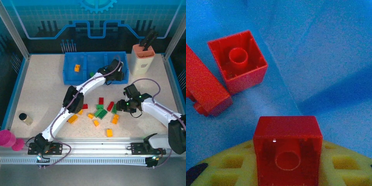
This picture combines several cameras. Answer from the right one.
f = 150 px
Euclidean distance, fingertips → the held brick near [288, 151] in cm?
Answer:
approx 2.5 cm
